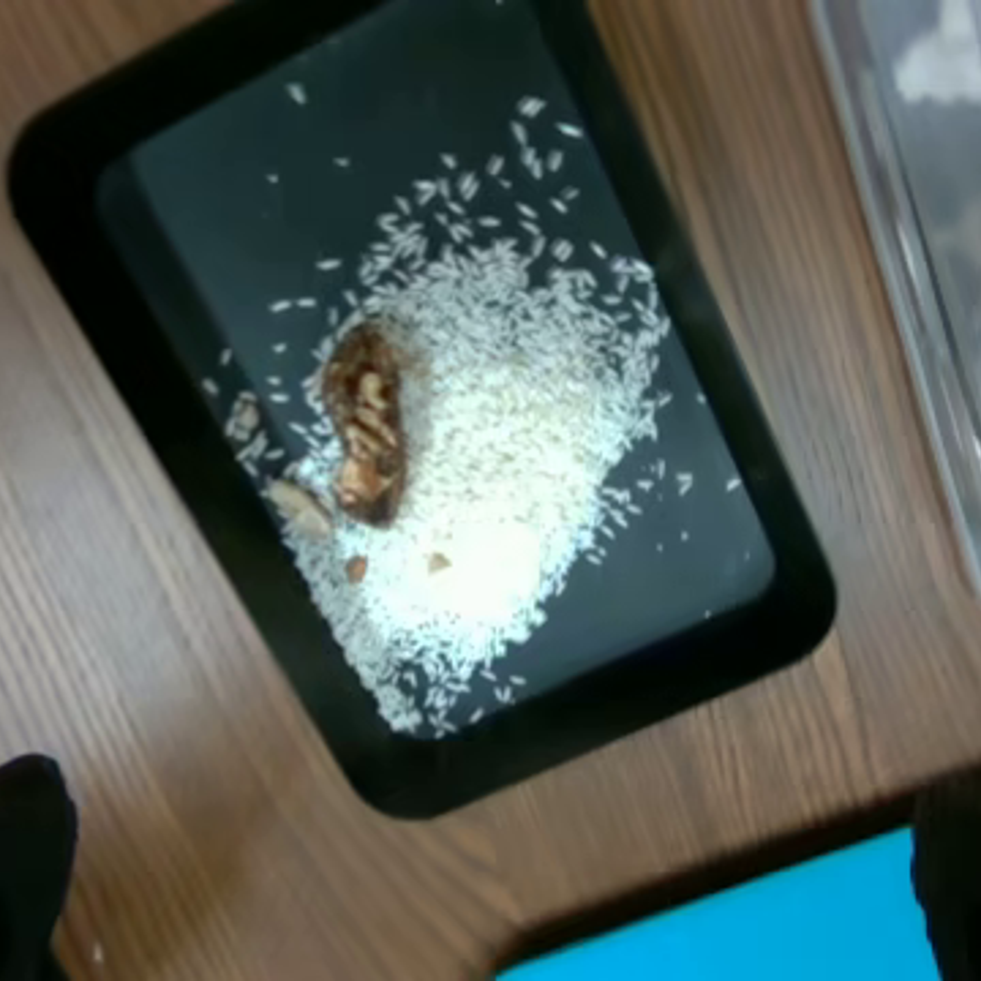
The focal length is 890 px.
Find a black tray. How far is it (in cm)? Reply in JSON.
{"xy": [173, 257], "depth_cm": 31.4}
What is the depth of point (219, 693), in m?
0.356
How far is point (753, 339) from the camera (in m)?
0.319
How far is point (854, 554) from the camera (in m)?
0.339
